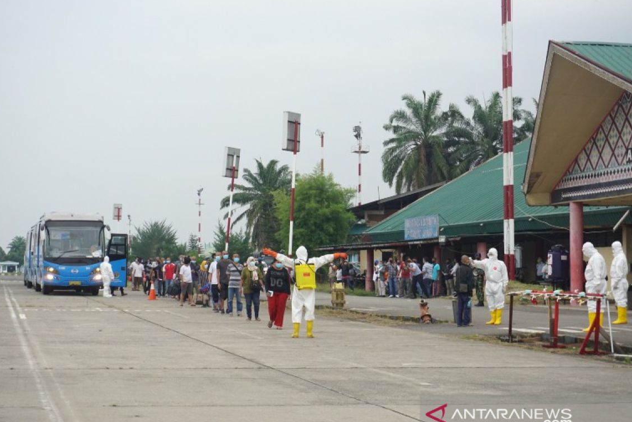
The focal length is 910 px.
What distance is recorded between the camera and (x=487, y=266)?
2202 centimetres

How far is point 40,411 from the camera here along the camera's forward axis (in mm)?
8778

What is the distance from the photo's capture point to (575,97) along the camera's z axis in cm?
2958

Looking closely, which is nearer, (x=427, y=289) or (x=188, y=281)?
(x=188, y=281)

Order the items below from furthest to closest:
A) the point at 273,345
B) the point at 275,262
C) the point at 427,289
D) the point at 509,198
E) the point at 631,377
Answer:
the point at 427,289 → the point at 509,198 → the point at 275,262 → the point at 273,345 → the point at 631,377

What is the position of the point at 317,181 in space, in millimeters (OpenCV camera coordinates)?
(115, -2004, 62565)

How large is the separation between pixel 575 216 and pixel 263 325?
47.5 feet

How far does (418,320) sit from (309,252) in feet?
127

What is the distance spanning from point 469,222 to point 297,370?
29.3 m

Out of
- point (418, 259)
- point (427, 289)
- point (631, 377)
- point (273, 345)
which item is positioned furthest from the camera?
point (418, 259)

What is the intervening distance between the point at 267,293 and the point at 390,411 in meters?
12.4

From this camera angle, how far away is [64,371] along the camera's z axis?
12.0 meters

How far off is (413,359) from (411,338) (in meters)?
4.44

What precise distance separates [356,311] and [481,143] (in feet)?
152

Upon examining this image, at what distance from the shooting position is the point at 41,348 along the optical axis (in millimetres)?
15150

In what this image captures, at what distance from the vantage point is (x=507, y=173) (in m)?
31.0

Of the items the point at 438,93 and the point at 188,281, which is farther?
the point at 438,93

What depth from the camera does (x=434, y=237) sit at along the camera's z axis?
139ft

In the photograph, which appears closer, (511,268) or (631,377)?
(631,377)

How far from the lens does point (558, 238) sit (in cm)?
3969

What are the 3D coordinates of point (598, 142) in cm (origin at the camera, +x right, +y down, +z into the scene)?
(960, -232, 3107)

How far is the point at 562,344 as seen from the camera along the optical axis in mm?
17250

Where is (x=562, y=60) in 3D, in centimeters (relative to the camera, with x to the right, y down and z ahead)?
(761, -464, 2820)
